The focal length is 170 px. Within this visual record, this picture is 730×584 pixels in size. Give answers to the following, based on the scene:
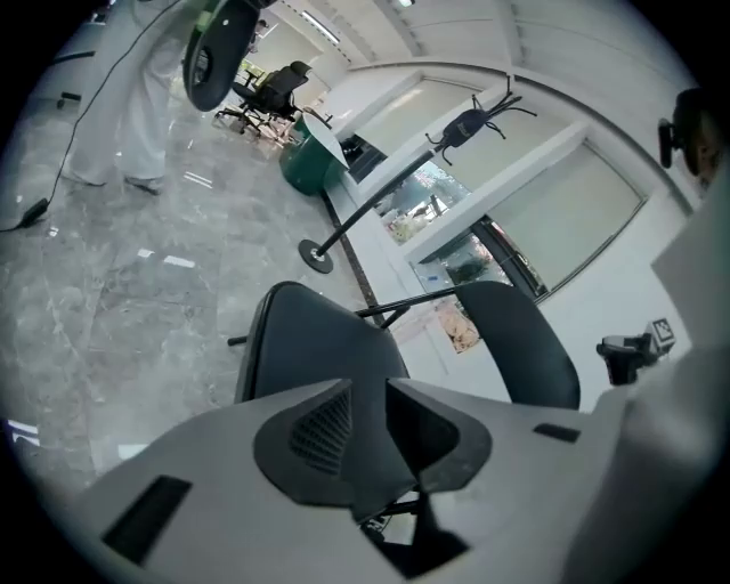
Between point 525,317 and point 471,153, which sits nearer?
point 525,317

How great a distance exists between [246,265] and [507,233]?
1.614 meters

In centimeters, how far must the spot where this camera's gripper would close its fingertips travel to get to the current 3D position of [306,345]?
17.7

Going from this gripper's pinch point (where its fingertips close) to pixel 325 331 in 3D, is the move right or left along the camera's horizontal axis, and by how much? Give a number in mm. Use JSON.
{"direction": "left", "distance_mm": 82}

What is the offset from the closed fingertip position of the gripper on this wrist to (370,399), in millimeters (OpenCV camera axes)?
(-1, 142, 181)

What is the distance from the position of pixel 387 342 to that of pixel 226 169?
1.522m

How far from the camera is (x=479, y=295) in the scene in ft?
1.317

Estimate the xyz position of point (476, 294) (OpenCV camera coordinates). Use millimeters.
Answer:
(285, 1, 406)

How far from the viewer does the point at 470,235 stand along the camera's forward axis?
4.253 ft

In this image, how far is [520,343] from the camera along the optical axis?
305mm

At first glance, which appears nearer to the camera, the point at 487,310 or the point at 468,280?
the point at 487,310

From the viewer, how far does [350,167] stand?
2193mm

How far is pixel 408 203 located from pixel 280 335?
1828 millimetres

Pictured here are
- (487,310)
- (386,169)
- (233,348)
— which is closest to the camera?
(487,310)

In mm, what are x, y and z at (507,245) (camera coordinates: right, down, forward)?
(1040, -360, 1049)

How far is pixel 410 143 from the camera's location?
1378 mm

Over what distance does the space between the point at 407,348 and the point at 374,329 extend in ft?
2.511

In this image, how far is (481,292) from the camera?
40.5cm

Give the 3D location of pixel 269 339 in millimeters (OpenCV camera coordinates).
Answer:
(-128, 60, 208)

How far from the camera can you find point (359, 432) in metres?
0.228

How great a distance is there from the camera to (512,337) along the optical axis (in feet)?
1.053

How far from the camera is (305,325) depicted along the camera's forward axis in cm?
27.4

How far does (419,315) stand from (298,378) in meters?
0.988

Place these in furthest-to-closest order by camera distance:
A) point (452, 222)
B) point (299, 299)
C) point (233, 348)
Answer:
point (452, 222) → point (233, 348) → point (299, 299)

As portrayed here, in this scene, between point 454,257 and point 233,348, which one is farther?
point 454,257

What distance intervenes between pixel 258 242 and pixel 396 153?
5.252 ft

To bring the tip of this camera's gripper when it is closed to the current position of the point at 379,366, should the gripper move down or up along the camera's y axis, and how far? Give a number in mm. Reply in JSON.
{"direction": "down", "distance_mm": 111}
